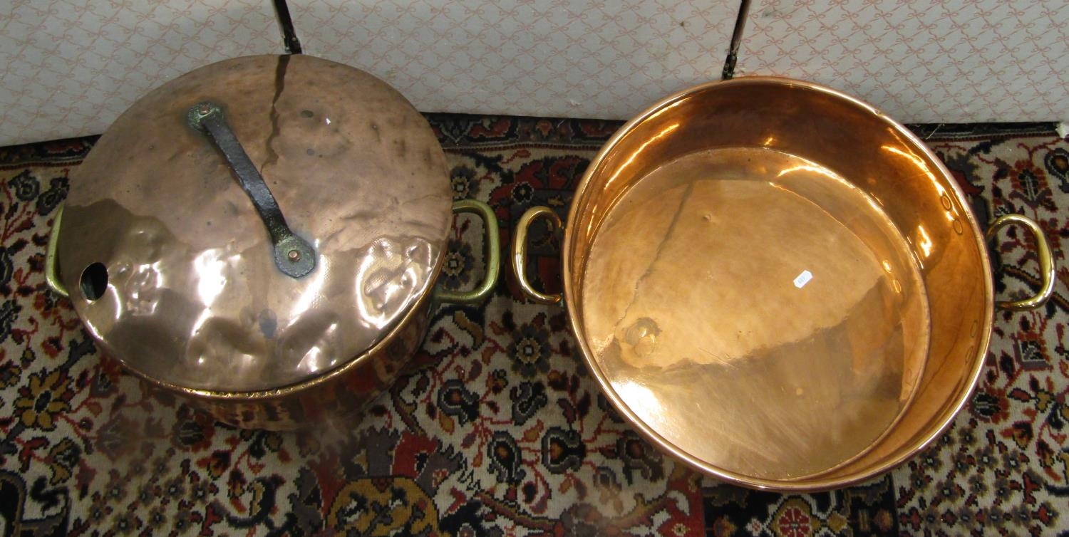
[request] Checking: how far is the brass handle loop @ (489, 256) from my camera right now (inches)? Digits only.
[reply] 41.9
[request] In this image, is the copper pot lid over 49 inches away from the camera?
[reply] No.
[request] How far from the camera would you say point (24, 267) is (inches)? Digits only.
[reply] 50.3
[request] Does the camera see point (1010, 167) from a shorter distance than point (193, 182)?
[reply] No.
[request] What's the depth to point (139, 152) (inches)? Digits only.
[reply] 38.9
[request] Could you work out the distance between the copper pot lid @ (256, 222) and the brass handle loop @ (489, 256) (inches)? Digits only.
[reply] 9.0
